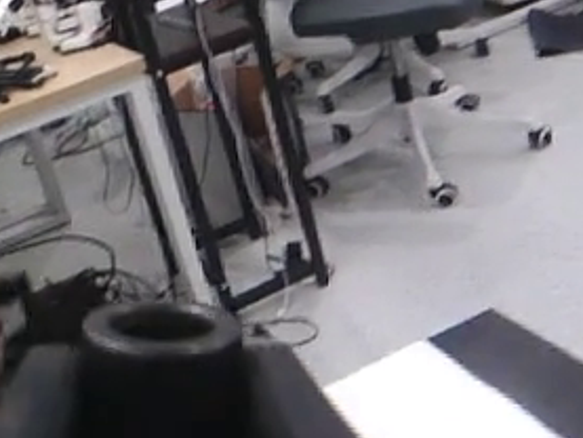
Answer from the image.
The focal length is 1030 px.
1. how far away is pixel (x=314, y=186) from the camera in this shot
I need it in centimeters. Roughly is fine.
Approximately 289 cm.
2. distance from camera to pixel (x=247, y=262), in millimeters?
Approximately 2587 mm.
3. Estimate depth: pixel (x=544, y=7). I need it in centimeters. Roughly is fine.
Approximately 371 cm.
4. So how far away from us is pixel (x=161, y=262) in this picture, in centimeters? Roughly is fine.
Approximately 265 cm.
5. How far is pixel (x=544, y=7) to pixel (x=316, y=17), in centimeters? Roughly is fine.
Approximately 138 cm.
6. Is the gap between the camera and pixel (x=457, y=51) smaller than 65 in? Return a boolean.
False
